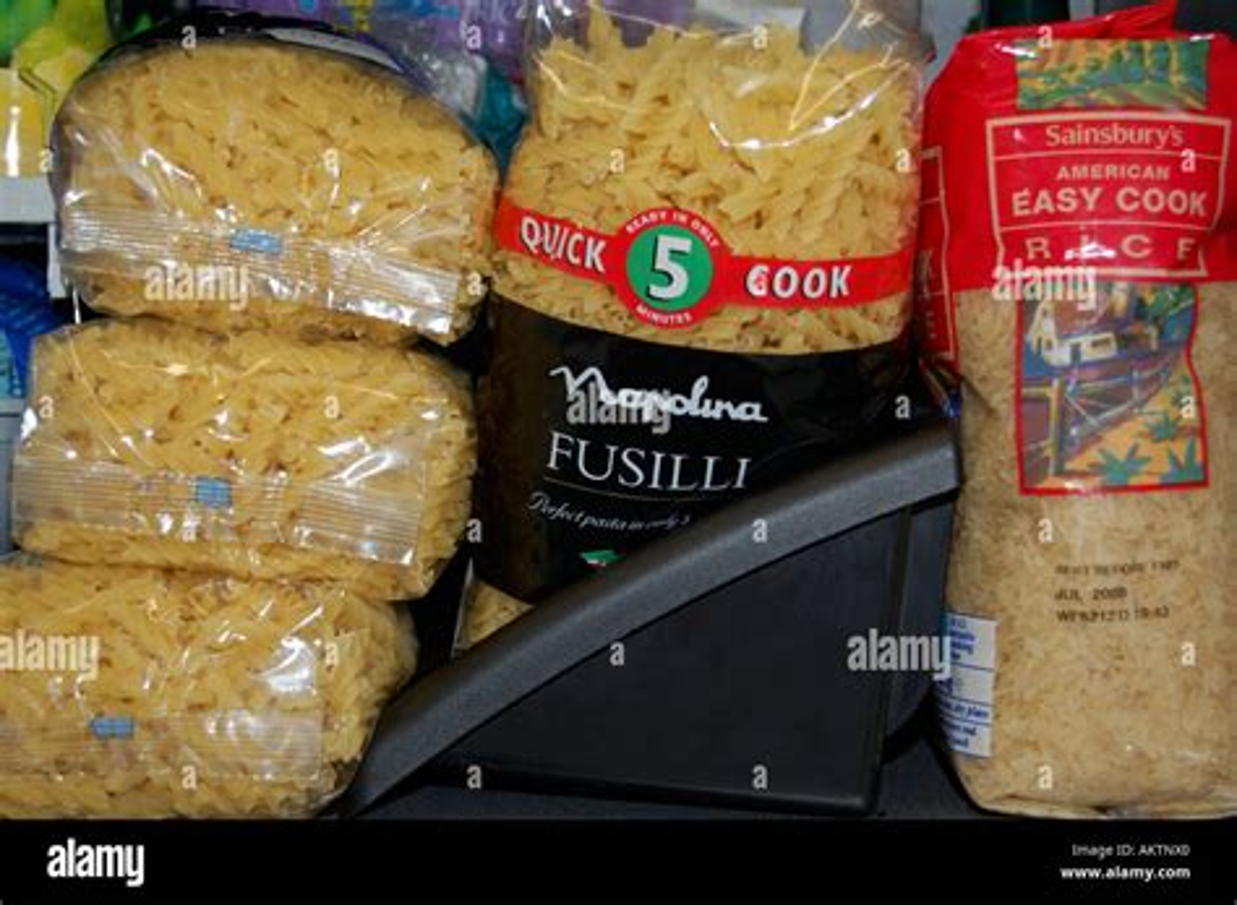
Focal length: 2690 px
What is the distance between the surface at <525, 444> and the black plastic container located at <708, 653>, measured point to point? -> My estimate is 0.100 meters.
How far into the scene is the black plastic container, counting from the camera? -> 0.893 meters, roughly.
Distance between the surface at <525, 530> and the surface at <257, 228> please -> They're about 0.140 meters apart.
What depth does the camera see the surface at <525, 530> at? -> The camera is 0.935 meters from the surface at <525, 530>.
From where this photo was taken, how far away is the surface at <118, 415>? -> Maybe 0.901 meters.
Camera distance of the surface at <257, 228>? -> I'd say 0.899 meters.
